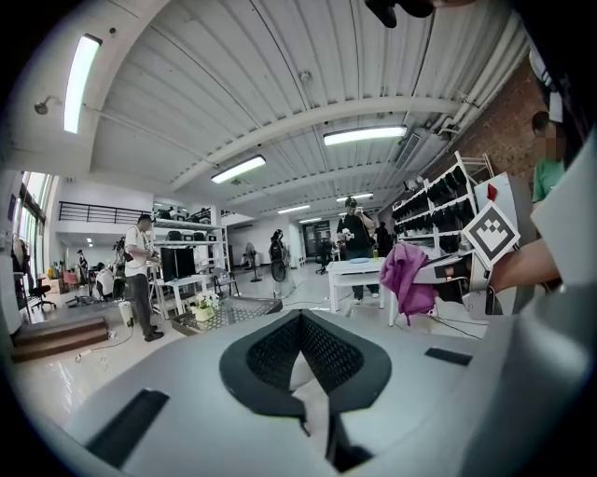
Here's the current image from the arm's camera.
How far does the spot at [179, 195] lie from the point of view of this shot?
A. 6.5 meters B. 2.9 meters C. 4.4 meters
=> B
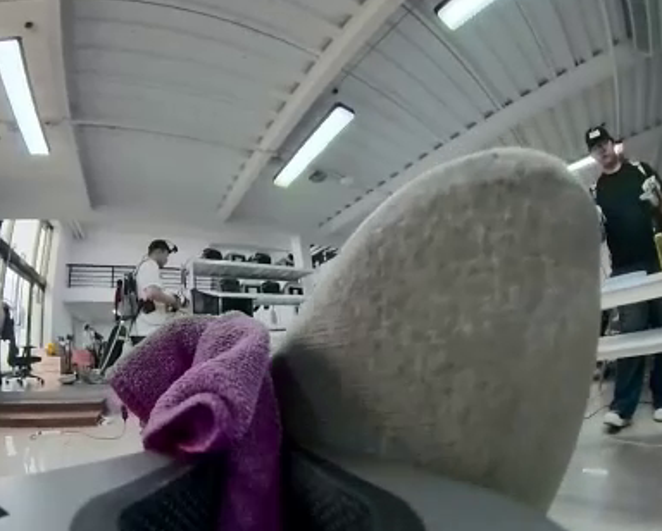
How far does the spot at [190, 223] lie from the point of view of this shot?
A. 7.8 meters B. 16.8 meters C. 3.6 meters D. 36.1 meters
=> C
